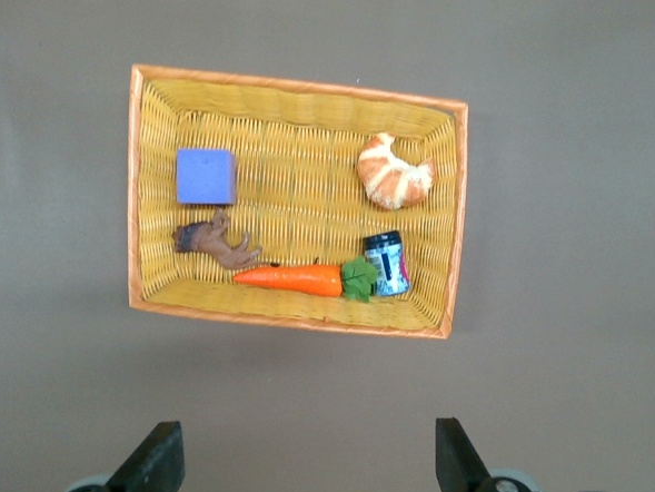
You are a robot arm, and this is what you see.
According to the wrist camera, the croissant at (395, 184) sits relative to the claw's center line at 5 inches up.
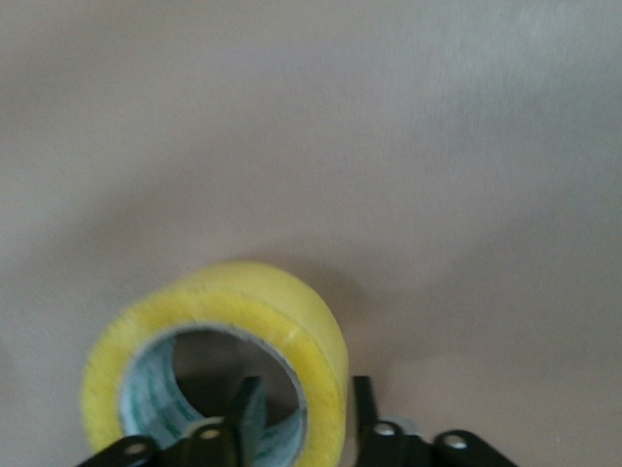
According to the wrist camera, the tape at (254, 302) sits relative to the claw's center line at 2 inches up.
